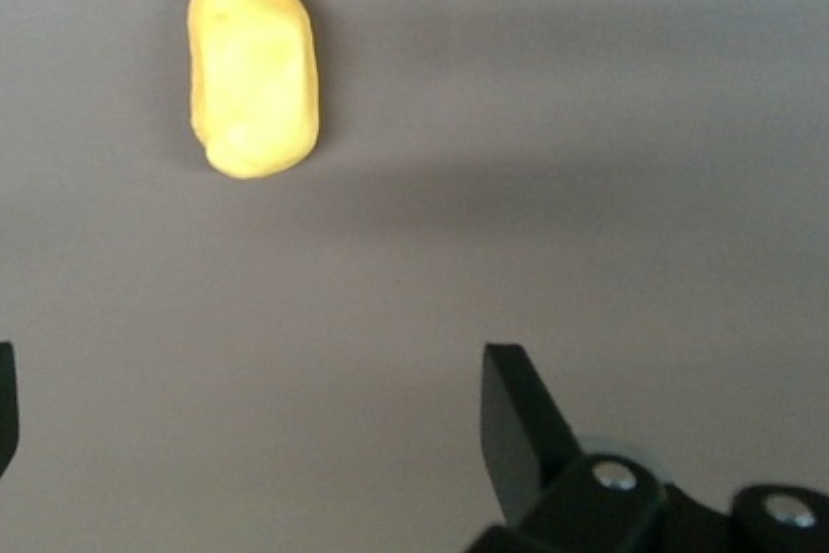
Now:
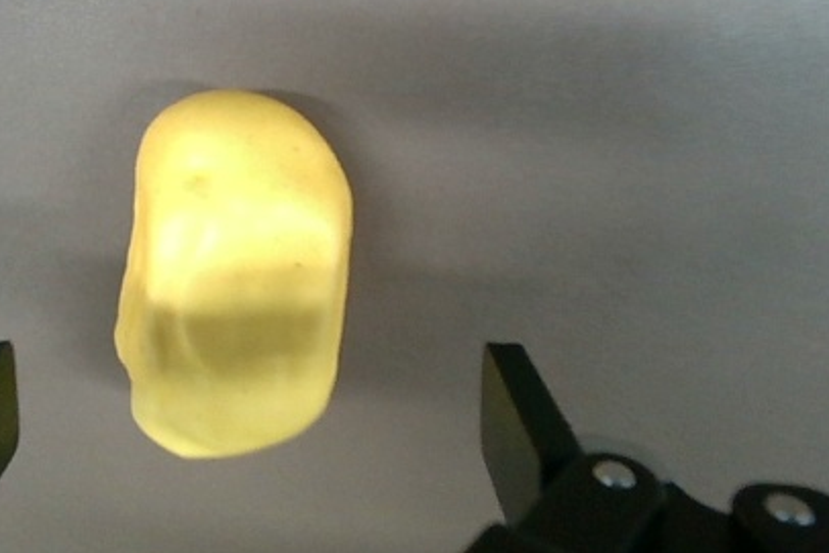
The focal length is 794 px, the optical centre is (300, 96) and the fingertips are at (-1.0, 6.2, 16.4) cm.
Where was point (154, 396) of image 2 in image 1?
[211, 145]
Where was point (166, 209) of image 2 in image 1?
[206, 35]
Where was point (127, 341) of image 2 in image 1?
[193, 122]
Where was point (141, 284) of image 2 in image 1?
[201, 84]
